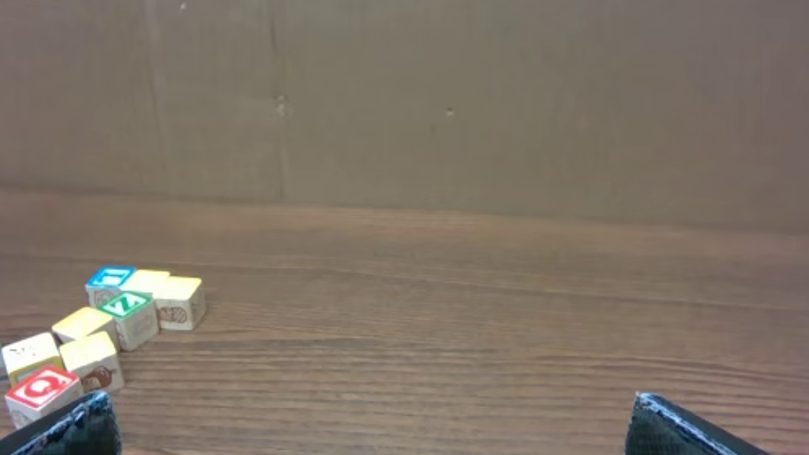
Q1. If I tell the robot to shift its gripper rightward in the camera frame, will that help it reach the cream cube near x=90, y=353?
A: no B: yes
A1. A

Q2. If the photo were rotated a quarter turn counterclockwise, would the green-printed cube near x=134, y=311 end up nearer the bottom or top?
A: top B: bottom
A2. B

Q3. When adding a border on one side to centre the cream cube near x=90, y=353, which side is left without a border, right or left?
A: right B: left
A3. A

